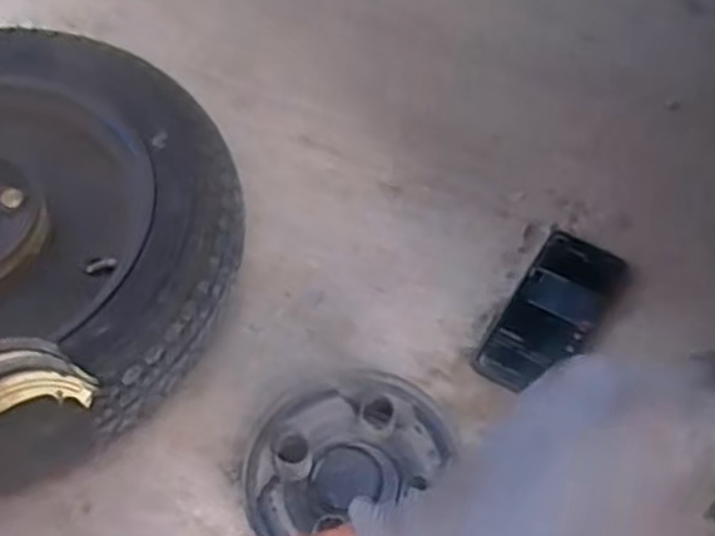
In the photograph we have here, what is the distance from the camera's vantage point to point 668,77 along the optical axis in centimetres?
87.2

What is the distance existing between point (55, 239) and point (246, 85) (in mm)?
271

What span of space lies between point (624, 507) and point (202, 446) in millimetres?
520

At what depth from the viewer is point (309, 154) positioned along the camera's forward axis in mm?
839

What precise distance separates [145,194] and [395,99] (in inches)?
11.18

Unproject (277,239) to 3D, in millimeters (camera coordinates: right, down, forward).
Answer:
(-72, -25, 789)

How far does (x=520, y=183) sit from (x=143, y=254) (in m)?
0.353

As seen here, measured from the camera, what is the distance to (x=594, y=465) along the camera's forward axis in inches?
8.06

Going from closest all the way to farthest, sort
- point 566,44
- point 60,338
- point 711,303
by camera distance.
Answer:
point 60,338 < point 711,303 < point 566,44

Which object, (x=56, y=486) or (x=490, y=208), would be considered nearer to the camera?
(x=56, y=486)

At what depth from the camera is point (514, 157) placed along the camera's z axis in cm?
82.4

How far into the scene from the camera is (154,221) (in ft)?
2.338

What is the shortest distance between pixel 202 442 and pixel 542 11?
1.994 feet

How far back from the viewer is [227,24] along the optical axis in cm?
98.9

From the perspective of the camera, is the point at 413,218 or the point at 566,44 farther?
the point at 566,44

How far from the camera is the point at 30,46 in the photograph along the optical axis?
82.1cm

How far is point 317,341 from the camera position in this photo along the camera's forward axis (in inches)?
28.62

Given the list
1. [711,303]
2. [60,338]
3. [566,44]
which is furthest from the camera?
[566,44]

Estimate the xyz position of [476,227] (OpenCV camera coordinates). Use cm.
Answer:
(11.1, -3.7, 77.8)

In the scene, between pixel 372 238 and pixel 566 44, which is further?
pixel 566 44

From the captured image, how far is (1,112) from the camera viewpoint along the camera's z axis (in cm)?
80.0

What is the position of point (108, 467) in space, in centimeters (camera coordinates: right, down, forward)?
(-19.3, 15.6, 67.7)

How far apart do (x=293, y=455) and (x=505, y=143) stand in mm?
381
